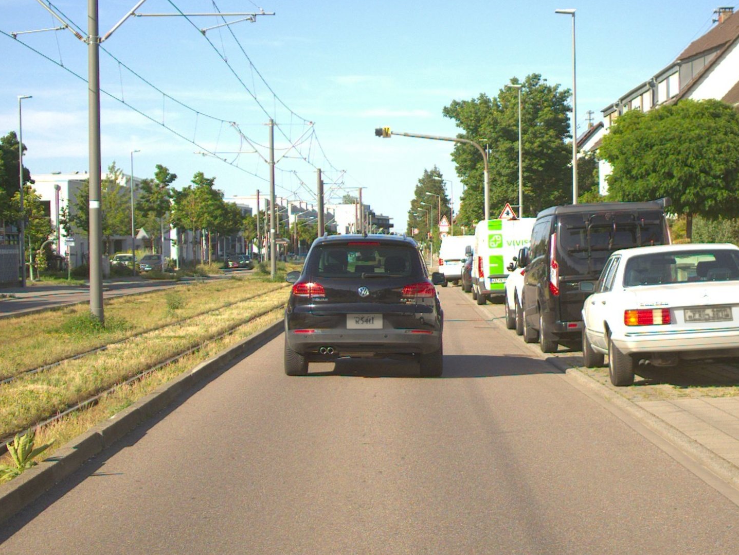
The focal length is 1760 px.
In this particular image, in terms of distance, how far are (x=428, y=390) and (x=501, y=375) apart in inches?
90.1

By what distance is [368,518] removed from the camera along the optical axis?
9.74 m

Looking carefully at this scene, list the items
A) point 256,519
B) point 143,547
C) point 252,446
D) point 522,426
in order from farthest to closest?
point 522,426 → point 252,446 → point 256,519 → point 143,547

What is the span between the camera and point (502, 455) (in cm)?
1262

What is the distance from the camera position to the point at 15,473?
440 inches

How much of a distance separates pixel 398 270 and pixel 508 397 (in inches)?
102

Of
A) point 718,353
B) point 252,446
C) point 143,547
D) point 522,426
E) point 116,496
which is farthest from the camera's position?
point 718,353

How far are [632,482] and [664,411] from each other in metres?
4.44

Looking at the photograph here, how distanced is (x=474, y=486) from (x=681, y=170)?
95.7 feet

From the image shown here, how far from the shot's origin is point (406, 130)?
63.2 m

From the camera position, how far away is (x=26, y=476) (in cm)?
1120

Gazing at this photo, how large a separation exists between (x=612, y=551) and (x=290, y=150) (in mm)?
69955

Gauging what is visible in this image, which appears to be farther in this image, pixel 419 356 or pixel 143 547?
pixel 419 356

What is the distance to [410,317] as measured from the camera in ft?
63.5

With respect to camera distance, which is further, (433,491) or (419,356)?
(419,356)

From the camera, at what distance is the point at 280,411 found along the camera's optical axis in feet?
52.5

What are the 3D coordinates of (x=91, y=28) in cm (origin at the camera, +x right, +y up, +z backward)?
(-515, 457, -3269)

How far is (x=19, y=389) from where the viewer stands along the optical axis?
18182 millimetres

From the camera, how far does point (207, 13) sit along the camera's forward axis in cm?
3270

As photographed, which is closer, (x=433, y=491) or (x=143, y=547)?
(x=143, y=547)

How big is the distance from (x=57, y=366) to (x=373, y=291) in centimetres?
458

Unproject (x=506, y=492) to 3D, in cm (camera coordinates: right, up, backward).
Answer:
(83, -130, -1072)

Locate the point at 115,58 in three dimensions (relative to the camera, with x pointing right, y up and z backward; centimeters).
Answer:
(-470, 402, -3268)
